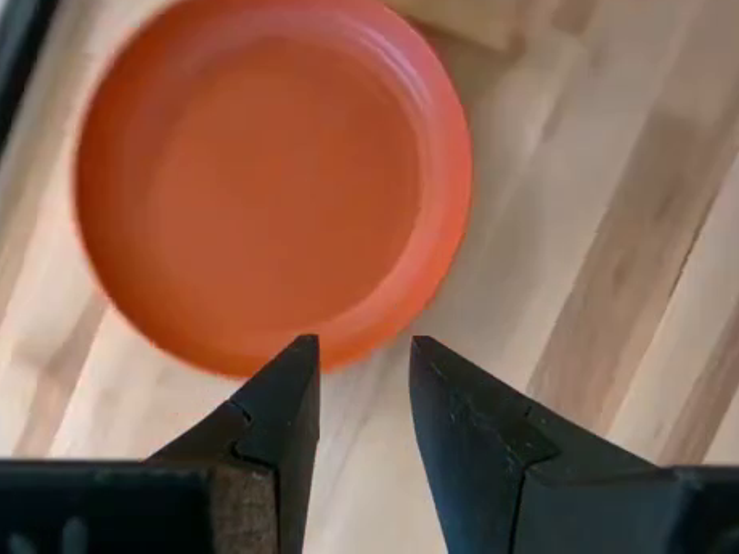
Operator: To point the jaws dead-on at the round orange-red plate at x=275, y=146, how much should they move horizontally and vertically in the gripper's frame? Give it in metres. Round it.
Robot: 0.04 m to the left, then 0.02 m up
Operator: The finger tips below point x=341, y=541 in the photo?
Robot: No
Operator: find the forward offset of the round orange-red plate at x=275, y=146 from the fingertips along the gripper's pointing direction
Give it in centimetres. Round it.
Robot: Around 18 cm
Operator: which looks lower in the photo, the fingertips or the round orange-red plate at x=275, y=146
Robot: The fingertips
